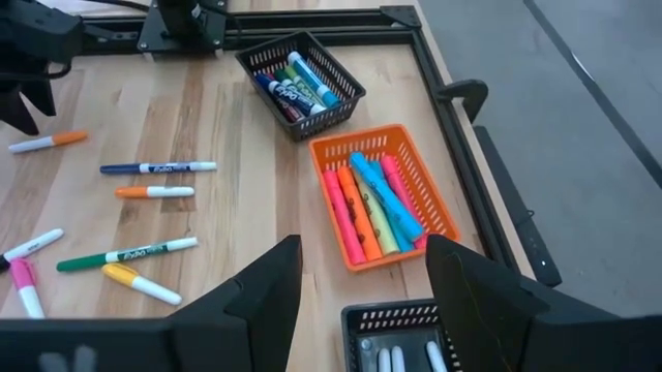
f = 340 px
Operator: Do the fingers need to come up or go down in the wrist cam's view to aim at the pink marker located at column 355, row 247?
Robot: Down
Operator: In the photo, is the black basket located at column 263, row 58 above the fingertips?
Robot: Yes
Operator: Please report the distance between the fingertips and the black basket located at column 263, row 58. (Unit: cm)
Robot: About 42.9 centimeters
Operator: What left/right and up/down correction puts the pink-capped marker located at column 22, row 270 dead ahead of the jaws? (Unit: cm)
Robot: 31.7 centimeters to the left / 13.7 centimeters down
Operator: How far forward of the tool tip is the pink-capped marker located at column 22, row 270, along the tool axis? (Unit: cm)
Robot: About 18.2 centimeters
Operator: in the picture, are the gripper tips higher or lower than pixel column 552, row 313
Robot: Higher
